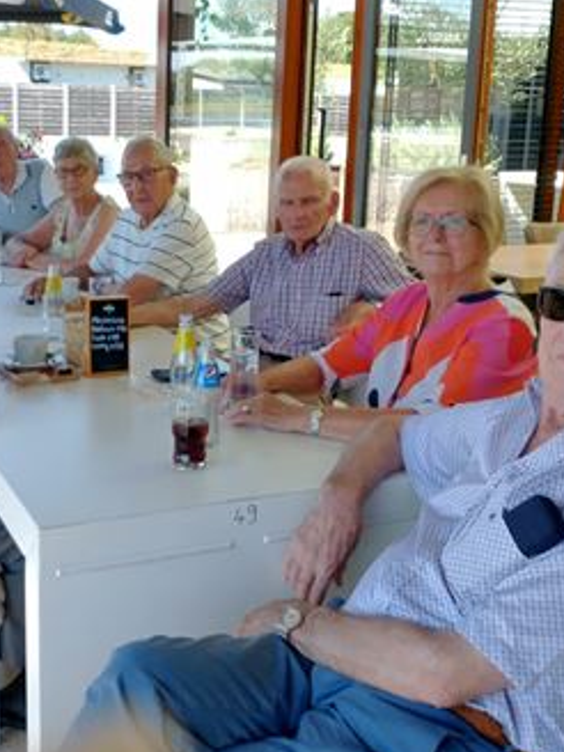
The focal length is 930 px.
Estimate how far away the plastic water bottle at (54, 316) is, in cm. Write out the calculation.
Endpoints: (52, 267), (53, 363)
Actual size ≈ 27.7 cm
Size in the image = sqrt((53 - 52)^2 + (363 - 267)^2) = 96 px
Depth = focal length * actual size / size in the image = 930 * 27.7 / 96 = 268.3 cm
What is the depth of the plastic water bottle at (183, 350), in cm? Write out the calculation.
Endpoints: (187, 314), (181, 386)
Actual size ≈ 16.0 cm
Size in the image = sqrt((187 - 181)^2 + (386 - 314)^2) = 72 px
Depth = focal length * actual size / size in the image = 930 * 16.0 / 72 = 206.7 cm
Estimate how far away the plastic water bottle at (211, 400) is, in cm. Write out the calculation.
Endpoints: (209, 344), (208, 457)
Actual size ≈ 25.1 cm
Size in the image = sqrt((209 - 208)^2 + (457 - 344)^2) = 113 px
Depth = focal length * actual size / size in the image = 930 * 25.1 / 113 = 206.6 cm
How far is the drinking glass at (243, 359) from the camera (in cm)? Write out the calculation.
Endpoints: (249, 326), (239, 400)
Actual size ≈ 15.6 cm
Size in the image = sqrt((249 - 239)^2 + (400 - 326)^2) = 75 px
Depth = focal length * actual size / size in the image = 930 * 15.6 / 75 = 193.4 cm
